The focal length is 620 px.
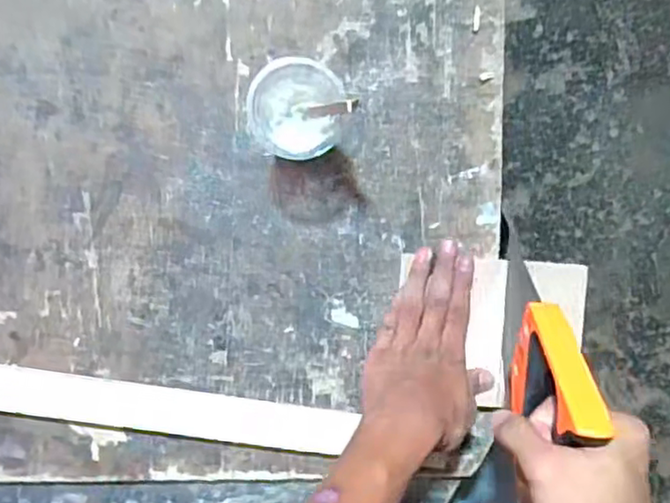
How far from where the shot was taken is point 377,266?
0.552 meters

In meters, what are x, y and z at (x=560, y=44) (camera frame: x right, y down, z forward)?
(0.465, -0.427, 1.282)

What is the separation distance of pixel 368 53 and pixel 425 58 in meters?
0.050

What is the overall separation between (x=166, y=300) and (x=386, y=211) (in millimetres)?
207

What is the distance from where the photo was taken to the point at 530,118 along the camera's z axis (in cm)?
129.9

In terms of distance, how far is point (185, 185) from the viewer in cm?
53.9

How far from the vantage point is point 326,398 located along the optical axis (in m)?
0.556

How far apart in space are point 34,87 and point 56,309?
7.37 inches

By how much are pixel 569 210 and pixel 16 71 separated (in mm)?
1099

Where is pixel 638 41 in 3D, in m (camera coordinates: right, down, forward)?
(0.632, -0.437, 1.290)

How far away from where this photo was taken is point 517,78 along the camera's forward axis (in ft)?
4.223

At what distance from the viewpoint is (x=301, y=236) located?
21.55 inches

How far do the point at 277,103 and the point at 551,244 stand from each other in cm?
96.2

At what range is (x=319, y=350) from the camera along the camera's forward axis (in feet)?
1.809

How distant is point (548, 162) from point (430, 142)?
848mm

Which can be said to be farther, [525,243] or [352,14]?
[525,243]

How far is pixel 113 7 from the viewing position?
0.525m

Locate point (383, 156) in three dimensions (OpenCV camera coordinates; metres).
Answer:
(0.042, -0.083, 0.546)

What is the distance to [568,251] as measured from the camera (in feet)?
4.317

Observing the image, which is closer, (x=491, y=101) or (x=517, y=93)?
(x=491, y=101)

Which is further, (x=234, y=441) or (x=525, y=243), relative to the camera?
(x=525, y=243)
